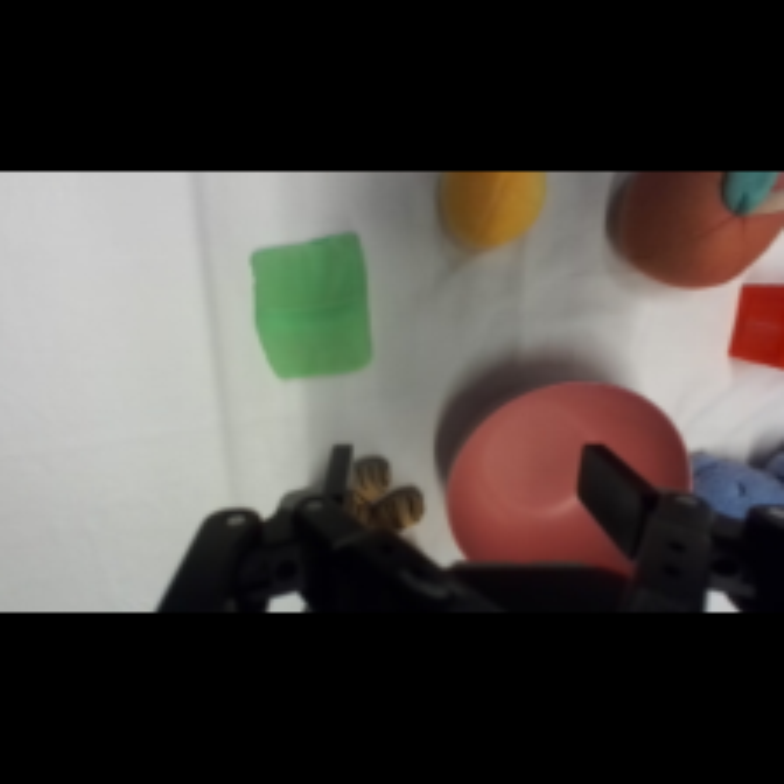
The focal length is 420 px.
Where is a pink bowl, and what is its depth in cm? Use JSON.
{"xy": [558, 474], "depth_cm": 36.3}
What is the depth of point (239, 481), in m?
0.364
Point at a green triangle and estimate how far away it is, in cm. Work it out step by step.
Pixel: (313, 306)
Edge pixels: (306, 241), (317, 377)
Span in the image = √((317 − 306)² + (377 − 241)²) = 136 px
Real span ≈ 9.8 cm
Depth = focal length × real span ÷ span in the image = 420 × 9.8 ÷ 136 = 30.3 cm
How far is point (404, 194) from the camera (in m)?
0.303
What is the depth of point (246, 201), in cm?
30.2
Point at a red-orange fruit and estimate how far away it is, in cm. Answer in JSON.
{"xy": [691, 229], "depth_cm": 25.8}
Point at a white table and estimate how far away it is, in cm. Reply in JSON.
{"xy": [106, 351], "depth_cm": 33.0}
